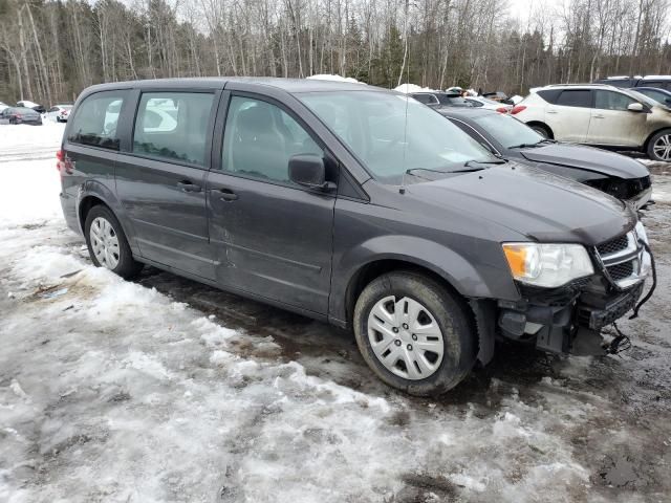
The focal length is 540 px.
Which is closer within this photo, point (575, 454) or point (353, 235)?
point (575, 454)

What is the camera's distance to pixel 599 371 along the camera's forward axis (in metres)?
3.44

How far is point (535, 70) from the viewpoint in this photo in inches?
2655

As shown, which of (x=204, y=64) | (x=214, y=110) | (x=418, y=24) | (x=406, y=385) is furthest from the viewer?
(x=204, y=64)

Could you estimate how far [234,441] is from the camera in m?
2.75

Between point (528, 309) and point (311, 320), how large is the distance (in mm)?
1865

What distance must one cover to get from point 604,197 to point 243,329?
264 centimetres

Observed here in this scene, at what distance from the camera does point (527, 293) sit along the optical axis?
2.72 meters

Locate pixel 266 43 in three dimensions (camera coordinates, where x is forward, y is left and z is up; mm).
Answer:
(46969, 5980, 18121)

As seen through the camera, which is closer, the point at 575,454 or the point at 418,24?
the point at 575,454

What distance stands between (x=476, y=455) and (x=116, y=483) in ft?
5.57

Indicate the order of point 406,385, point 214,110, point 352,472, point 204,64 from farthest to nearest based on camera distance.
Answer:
point 204,64 > point 214,110 > point 406,385 > point 352,472

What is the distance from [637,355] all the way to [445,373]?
5.16 feet

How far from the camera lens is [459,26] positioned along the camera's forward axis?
1815 inches

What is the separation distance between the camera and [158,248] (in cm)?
446

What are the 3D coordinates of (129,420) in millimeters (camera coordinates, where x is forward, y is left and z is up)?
(2934, 1120, -921)

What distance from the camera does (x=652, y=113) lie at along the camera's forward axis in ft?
38.9

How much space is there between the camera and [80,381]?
11.0 feet

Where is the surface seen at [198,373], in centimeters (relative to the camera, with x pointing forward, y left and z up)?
(341, 86, -77)

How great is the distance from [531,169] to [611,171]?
317cm

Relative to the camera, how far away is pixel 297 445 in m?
2.71

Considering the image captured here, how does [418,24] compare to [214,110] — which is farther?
[418,24]

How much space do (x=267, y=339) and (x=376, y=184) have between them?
1432 millimetres
